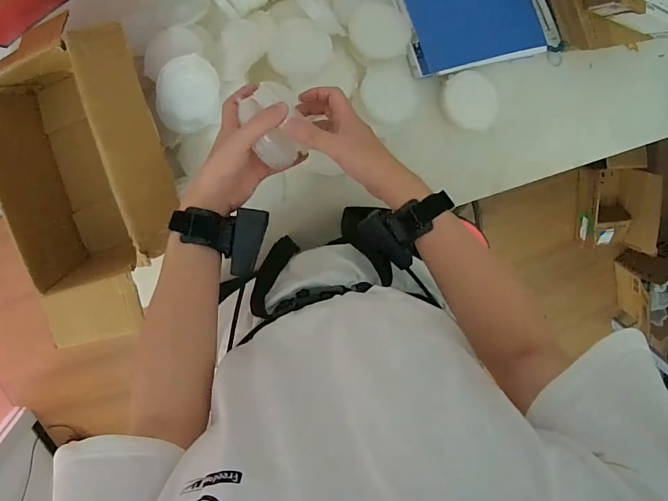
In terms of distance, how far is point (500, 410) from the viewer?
24.9cm

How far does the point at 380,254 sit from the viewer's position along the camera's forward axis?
0.468 metres

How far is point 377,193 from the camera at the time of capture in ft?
1.415

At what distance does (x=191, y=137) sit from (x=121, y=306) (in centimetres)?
26.1

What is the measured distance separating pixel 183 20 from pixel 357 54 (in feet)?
0.876

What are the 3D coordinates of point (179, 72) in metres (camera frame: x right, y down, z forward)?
(-0.208, -0.248, 0.512)

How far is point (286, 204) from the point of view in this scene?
67.1 cm

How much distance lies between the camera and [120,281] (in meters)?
0.492

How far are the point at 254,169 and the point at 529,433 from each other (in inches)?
14.43

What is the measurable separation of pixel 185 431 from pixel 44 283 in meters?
0.361

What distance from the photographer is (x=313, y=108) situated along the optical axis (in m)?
0.468

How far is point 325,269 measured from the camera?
505mm

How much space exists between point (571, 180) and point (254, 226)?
1466 millimetres

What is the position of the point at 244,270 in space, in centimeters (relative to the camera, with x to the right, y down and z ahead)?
(-9.2, 2.1, 42.6)

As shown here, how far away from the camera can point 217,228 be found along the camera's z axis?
16.27 inches

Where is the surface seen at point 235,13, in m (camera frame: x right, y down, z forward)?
(-0.131, -0.333, 0.510)

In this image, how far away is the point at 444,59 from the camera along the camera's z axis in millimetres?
587
